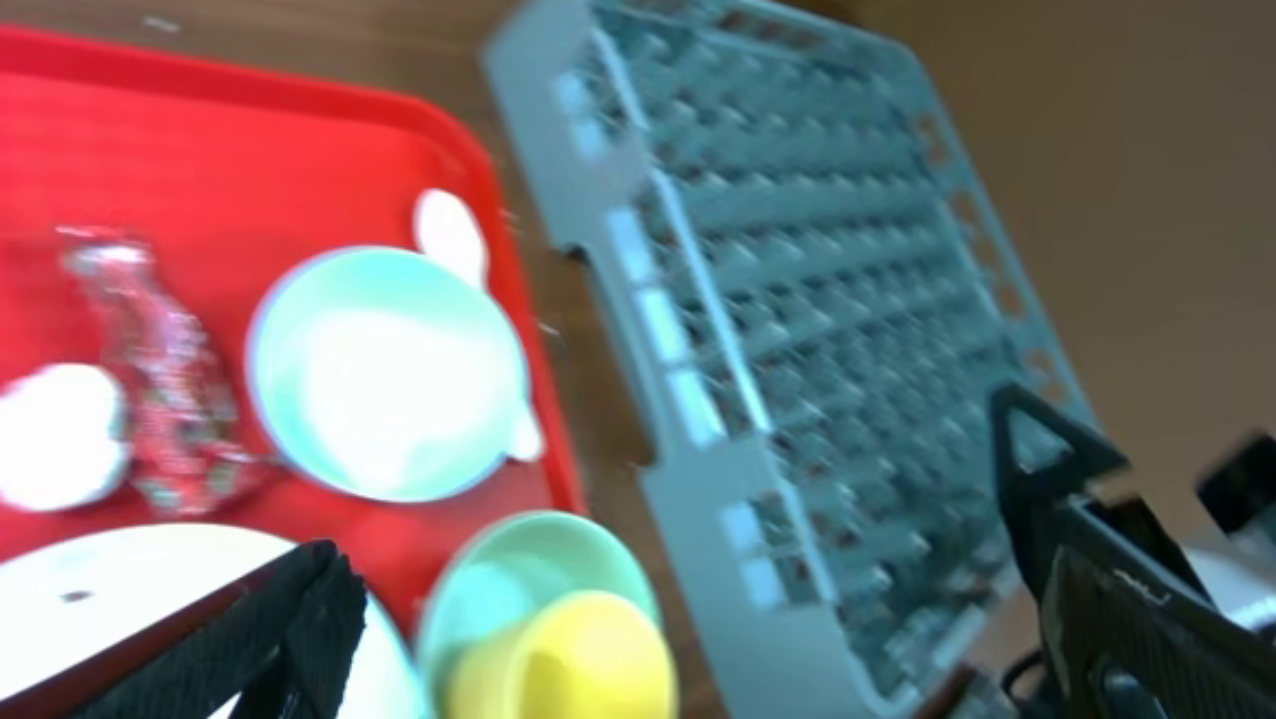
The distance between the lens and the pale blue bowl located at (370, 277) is 339 mm.
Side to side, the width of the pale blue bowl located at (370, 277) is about 118 mm.
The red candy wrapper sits 278 mm from the camera.
